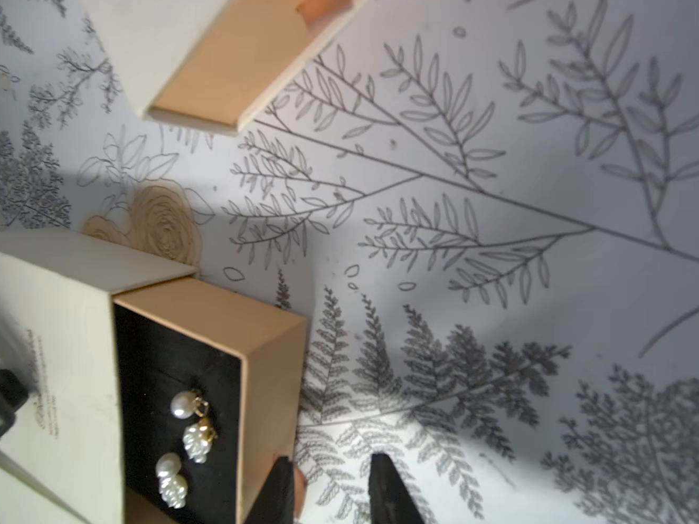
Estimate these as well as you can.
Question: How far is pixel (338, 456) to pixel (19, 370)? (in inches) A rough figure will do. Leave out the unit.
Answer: 5

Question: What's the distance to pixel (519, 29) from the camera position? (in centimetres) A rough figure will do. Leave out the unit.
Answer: 8

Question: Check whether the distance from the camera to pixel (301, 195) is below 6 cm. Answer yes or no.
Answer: no

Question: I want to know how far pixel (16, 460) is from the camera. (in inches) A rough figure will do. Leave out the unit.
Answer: 6

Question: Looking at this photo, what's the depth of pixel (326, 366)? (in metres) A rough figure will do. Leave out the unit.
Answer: 0.12

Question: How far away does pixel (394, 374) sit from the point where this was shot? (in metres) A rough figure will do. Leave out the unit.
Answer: 0.11

